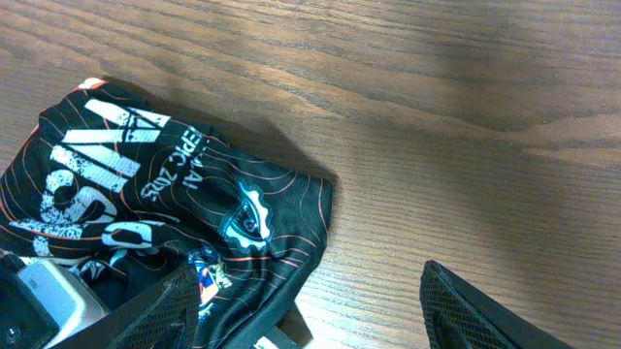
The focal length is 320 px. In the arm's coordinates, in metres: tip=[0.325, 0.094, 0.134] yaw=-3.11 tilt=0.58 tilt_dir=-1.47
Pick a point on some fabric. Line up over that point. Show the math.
Fabric: at (146, 184)
Where the gripper would land: (315, 252)
Gap right in the image ≈ -0.118 m
Gap up in the image ≈ 0.044 m
Image right, in the arm's axes = (cos(yaw), sin(yaw)) = (cos(-3.11), sin(-3.11)) = (-1.000, -0.032)
Image up, in the arm's axes = (-sin(yaw), cos(yaw)) = (0.032, -1.000)
Move = gap right × image right + gap up × image up = -0.118 × (-1.000, -0.032) + 0.044 × (0.032, -1.000) = (0.119, -0.040) m
Target = tip + move = (0.325, 0.094) + (0.119, -0.040) = (0.444, 0.054) m
Length of the move = √(0.119² + (-0.040)²) = 0.126 m
Lined up to begin with (within 0.02 m)? 0.126 ≥ 0.02, so no
